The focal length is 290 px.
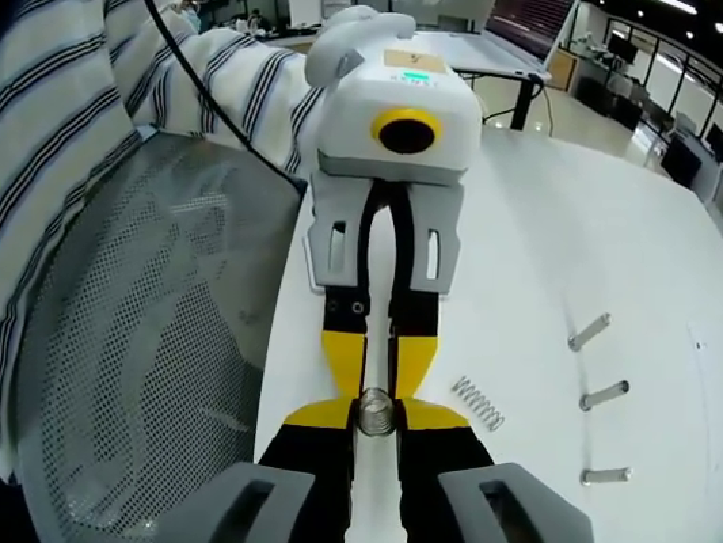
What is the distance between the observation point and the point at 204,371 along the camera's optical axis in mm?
207

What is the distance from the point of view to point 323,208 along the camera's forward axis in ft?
0.479

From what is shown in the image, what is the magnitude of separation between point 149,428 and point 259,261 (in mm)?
202

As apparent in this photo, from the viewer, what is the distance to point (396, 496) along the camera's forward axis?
0.165 meters

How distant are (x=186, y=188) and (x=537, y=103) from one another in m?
3.724

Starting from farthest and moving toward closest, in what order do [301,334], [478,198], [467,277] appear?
[478,198] → [467,277] → [301,334]

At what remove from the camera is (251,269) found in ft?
0.936

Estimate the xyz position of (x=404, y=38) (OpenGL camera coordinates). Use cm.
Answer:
(1.9, 10.8, -10.0)

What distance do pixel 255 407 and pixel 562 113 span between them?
3.888m

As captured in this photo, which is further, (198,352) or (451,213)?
(198,352)

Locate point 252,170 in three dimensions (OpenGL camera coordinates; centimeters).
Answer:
(-12.4, 11.5, -29.7)

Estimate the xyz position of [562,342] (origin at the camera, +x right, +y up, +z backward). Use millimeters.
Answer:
(196, -70, -226)

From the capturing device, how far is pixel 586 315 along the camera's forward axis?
0.239 metres

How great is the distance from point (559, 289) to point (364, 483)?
0.271 meters

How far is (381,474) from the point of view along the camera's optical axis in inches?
6.92

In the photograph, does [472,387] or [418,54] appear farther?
[472,387]

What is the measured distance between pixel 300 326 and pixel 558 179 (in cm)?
44.8

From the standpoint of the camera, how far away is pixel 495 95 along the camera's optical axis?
243.6cm

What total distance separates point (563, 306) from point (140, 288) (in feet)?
1.294

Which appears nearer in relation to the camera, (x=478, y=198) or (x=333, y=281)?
(x=333, y=281)

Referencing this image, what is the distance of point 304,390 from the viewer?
0.713 feet

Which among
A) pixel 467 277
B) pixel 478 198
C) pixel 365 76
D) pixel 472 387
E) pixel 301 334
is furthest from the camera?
pixel 478 198

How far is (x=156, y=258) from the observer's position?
0.643 ft
